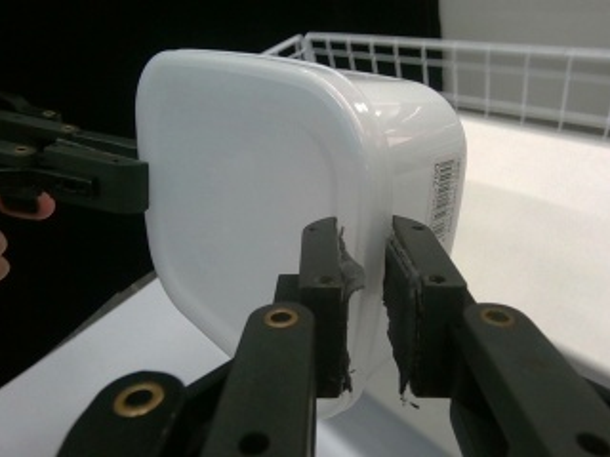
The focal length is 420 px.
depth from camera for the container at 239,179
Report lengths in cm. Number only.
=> 16.3
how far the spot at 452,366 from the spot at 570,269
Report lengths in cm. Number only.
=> 14.3
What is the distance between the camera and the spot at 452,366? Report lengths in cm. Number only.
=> 7.4
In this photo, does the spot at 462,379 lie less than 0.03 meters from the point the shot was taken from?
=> No.
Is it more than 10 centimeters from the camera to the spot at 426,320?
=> No.
